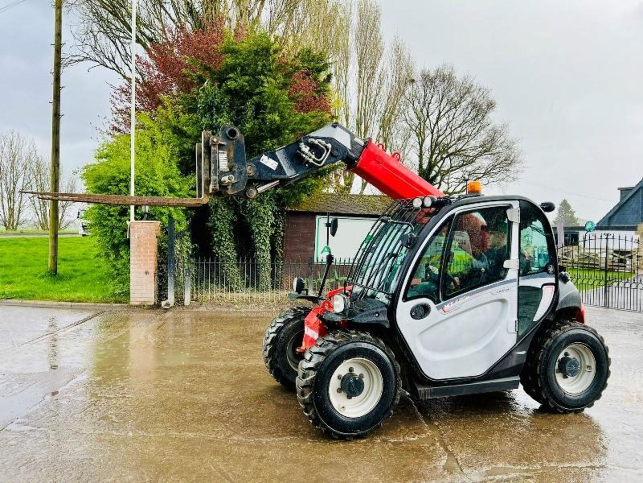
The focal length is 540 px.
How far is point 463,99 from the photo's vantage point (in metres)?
29.6

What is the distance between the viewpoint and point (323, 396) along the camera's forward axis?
450cm

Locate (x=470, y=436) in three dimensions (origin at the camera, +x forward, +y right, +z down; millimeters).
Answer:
(4777, 1321, 1725)

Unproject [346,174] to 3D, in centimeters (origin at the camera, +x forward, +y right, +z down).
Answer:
(2583, 119, -322)

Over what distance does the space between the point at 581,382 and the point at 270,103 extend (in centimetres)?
999

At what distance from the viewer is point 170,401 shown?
5.62 metres

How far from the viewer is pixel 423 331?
493 cm

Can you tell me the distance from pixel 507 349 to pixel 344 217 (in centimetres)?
1201

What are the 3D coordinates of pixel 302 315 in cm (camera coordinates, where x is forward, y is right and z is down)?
(614, -22, 84)

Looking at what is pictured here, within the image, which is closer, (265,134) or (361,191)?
(265,134)

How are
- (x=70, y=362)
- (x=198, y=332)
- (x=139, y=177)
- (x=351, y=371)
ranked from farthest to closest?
1. (x=139, y=177)
2. (x=198, y=332)
3. (x=70, y=362)
4. (x=351, y=371)

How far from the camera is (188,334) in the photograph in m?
9.20

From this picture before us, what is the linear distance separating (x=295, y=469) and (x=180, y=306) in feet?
28.6

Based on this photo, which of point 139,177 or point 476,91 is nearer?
point 139,177

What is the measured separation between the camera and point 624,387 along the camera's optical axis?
21.0ft

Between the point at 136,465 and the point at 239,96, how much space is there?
11.1 meters

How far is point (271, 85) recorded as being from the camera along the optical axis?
13.2 metres

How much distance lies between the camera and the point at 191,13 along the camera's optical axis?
71.1 feet

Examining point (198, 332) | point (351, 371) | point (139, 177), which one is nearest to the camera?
point (351, 371)

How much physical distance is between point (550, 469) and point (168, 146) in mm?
11927

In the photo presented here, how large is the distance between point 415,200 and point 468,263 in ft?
2.62

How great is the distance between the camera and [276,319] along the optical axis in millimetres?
6270
